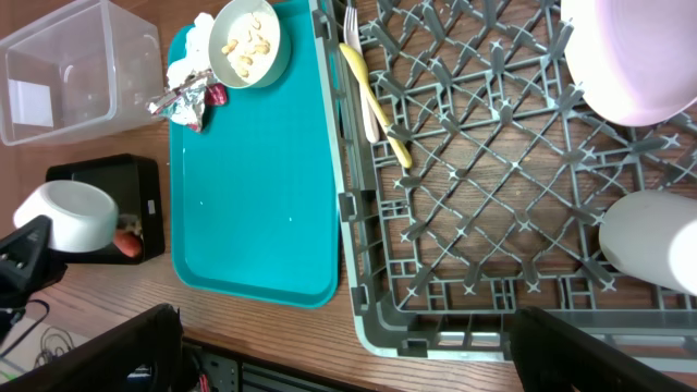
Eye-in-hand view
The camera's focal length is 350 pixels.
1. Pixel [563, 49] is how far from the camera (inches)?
Roughly 13.1 inches from the viewpoint.
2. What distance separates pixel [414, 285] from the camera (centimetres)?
Around 39.3 centimetres.
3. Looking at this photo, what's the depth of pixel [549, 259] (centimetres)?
I'd say 36.1 centimetres.
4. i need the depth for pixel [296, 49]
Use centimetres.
Depth: 48.2 centimetres.
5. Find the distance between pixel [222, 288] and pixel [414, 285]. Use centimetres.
Close to 30.8 centimetres.
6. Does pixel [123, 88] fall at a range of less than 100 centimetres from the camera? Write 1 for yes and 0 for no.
1
